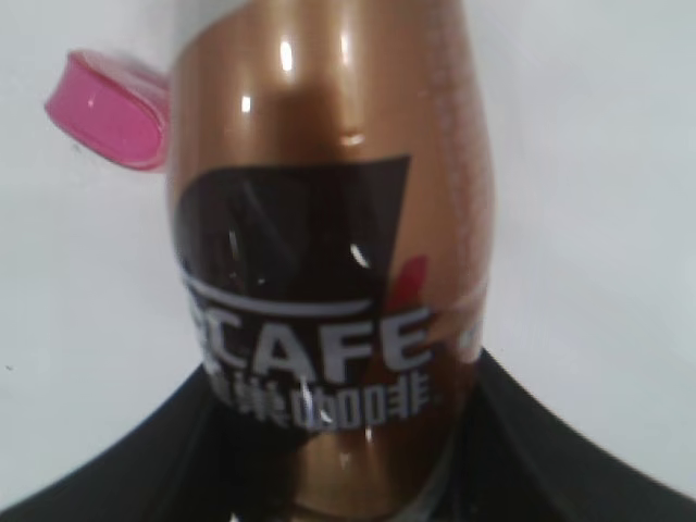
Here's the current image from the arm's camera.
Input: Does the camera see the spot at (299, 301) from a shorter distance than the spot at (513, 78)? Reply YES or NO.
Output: YES.
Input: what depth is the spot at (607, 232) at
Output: 0.173 m.
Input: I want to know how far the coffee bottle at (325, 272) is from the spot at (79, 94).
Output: 0.097 m.
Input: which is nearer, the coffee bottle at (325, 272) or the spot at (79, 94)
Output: The coffee bottle at (325, 272).
